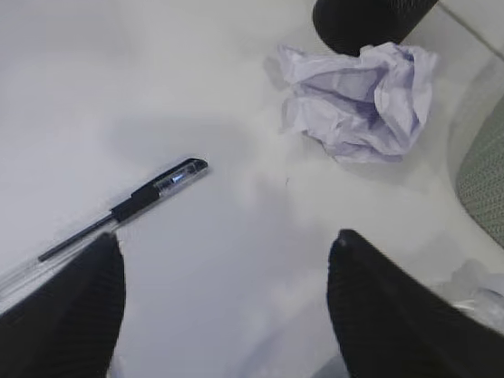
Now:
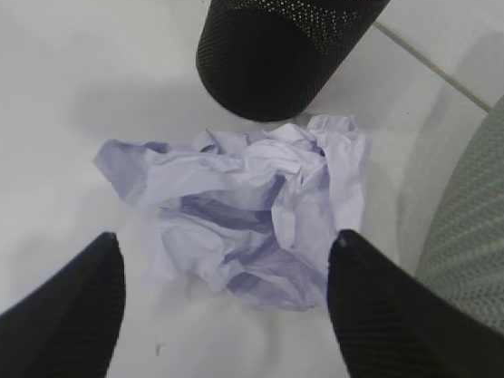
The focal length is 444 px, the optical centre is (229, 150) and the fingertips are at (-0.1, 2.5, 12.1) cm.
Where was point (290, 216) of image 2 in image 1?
[387, 95]
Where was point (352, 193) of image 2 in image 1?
[425, 88]
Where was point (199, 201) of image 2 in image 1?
[324, 90]
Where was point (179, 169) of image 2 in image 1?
[315, 65]
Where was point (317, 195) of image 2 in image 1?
[402, 89]
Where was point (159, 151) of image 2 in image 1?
[302, 55]
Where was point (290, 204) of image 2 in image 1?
[387, 87]
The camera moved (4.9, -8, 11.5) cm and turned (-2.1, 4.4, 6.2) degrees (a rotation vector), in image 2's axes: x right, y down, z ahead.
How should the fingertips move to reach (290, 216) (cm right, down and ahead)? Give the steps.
In image 1: (387, 95)
Lens distortion: small
With the camera's turn undone = (387, 95) rotated by (2.1, -4.4, -6.2) degrees = (343, 65)
Parallax in y = 65 - 216 = -151 px
Pixels from centre = 65 - 150 = -85 px
Depth = (focal length · move down - pixels from centre · move ahead) / parallax = (444 · (-8) - (-85) · 11.5) / (-151) = (-3552 - (-977.5)) / (-151) = -2574.5 / (-151) = 17.0 cm
Right of the camera = (x - centre x) · depth / focal length = (290 - 229) · 17.0 / 444 = 2.3 cm
Down from the camera = (y - centre y) · depth / focal length = (216 - 150) · 17.0 / 444 = 2.5 cm
Offset = (right, down, depth) - fingertips = (2.3, 2.5, 17.0) - (-0.1, 2.5, 12.1) = (2.4, 0.0, 4.9) cm
Between the fingers? no
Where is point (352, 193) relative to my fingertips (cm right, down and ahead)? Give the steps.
In image 1: (425, 88)
Lens distortion: small
With the camera's turn undone = (425, 88) rotated by (2.1, -4.4, -6.2) degrees = (378, 55)
Parallax in y = 55 - 193 = -138 px
Pixels from centre = 55 - 150 = -95 px
Depth = (focal length · move down - pixels from centre · move ahead) / parallax = (444 · (-8) - (-95) · 11.5) / (-138) = (-3552 - (-1092.5)) / (-138) = -2459.5 / (-138) = 17.8 cm
Right of the camera = (x - centre x) · depth / focal length = (352 - 229) · 17.8 / 444 = 4.9 cm
Down from the camera = (y - centre y) · depth / focal length = (193 - 150) · 17.8 / 444 = 1.7 cm
Offset = (right, down, depth) - fingertips = (4.9, 1.7, 17.8) - (-0.1, 2.5, 12.1) = (5.0, -0.8, 5.7) cm
Between the fingers? no
